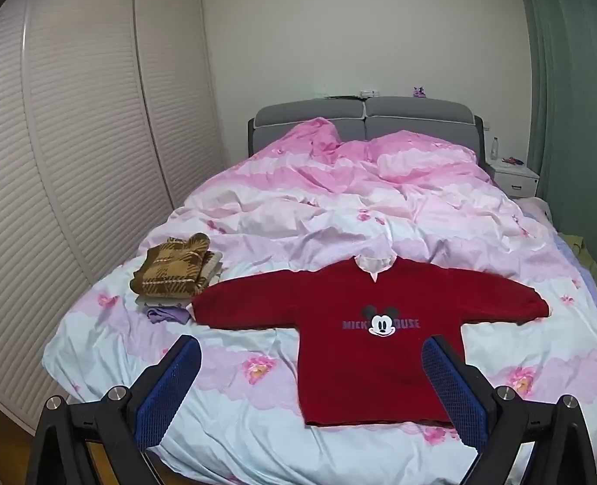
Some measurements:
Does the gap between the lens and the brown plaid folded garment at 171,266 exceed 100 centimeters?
Nope.
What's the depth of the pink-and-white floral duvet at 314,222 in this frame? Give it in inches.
Depth: 31.1 inches.
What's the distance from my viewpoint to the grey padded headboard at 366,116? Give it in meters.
1.847 meters from the camera.
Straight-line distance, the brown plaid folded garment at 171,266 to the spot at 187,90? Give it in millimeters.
Looks like 1950 millimeters.
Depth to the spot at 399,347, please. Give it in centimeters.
Maybe 48.3 centimeters.
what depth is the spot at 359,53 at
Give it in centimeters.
178.3 centimeters.
